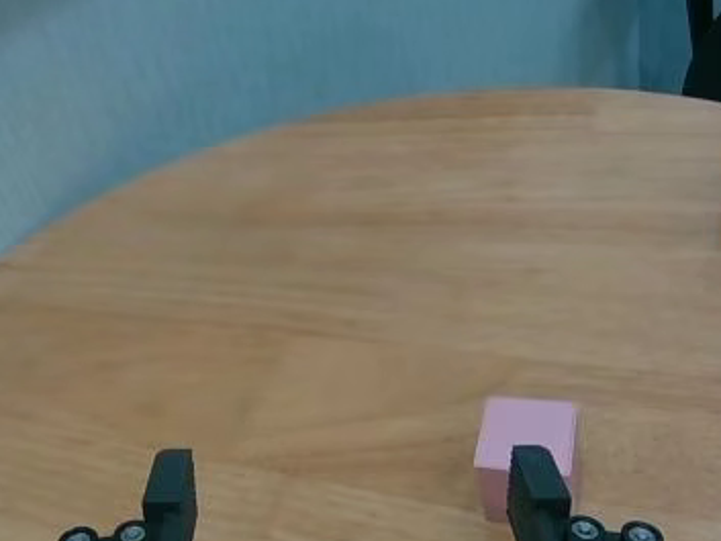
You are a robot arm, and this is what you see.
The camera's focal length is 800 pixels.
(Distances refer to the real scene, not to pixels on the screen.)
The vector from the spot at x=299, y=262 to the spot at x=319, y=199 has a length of 5.7cm.
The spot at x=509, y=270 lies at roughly 37.9cm from the camera.
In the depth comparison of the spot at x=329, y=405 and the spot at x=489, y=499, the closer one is the spot at x=489, y=499.
